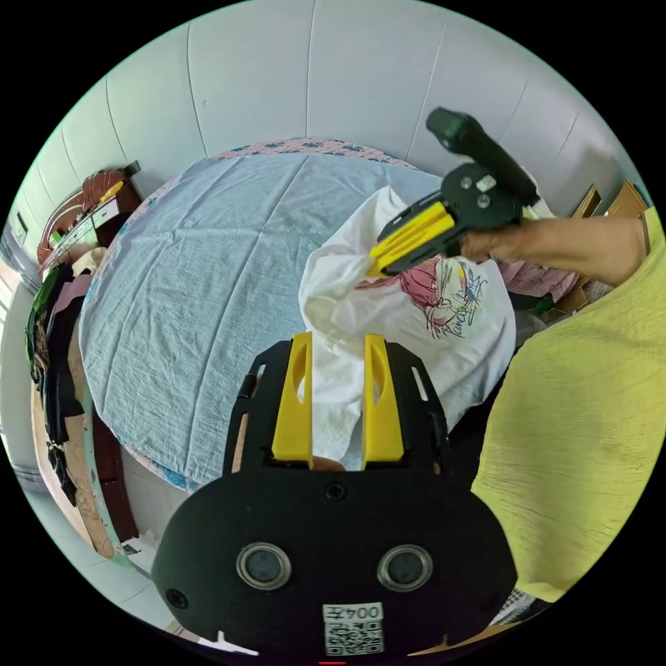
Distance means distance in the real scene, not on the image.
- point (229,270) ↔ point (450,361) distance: 55 cm
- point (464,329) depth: 38 cm
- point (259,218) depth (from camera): 50 cm
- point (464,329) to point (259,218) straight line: 63 cm
